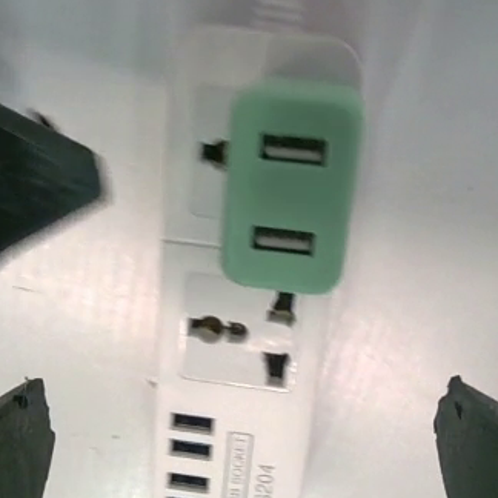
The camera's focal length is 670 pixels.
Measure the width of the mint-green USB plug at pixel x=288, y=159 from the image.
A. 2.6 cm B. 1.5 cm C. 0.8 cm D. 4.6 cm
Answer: A.
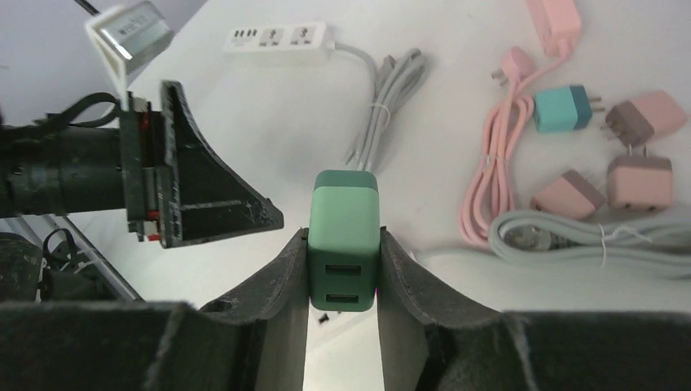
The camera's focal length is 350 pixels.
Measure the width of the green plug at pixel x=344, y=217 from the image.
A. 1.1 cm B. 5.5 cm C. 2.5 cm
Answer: C.
